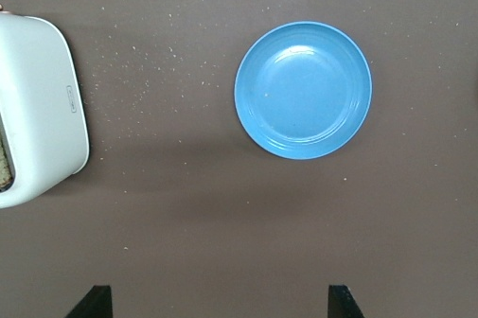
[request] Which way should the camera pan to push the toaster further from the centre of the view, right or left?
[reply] Right
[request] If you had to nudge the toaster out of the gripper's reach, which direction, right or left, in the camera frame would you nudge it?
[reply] Left
